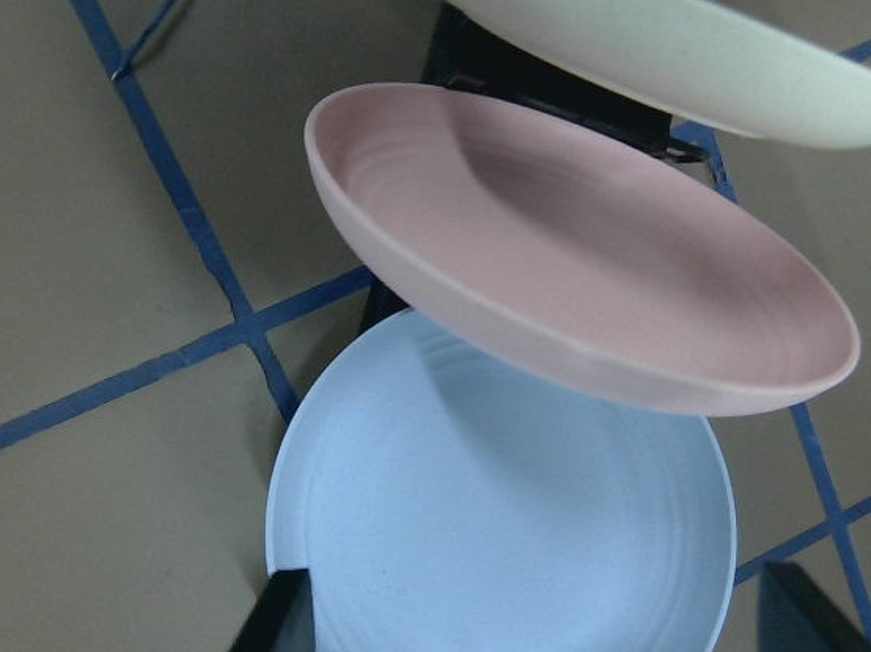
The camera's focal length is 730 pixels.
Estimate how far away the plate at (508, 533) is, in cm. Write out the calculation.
Actual span ≈ 20.8 cm
Edge pixels: (269, 504), (731, 504)
Span in pixels = 731 − 269 = 462 px
Depth = focal length × actual span / span in pixels = 730 × 20.8 / 462 = 32.9 cm
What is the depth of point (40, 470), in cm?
31.8
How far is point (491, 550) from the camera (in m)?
0.342
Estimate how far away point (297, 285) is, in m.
0.331
